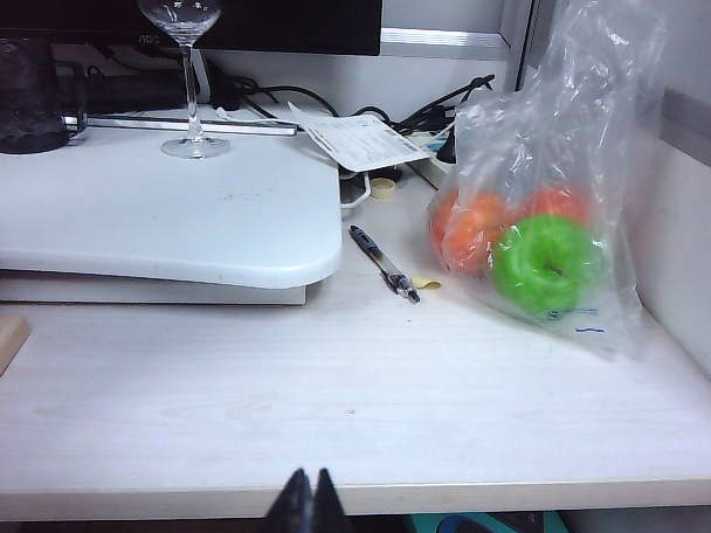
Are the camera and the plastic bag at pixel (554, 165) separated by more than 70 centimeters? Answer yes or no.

no

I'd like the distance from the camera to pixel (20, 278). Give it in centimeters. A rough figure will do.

Its depth is about 40 centimeters.

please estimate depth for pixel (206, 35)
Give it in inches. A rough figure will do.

Estimated at 25 inches.

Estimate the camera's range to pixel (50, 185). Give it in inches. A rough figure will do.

Pixel (50, 185) sits about 19 inches away.

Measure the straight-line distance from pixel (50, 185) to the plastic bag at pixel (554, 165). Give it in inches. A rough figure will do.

About 17 inches.

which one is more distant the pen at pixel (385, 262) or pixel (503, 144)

The pen at pixel (385, 262), by depth.

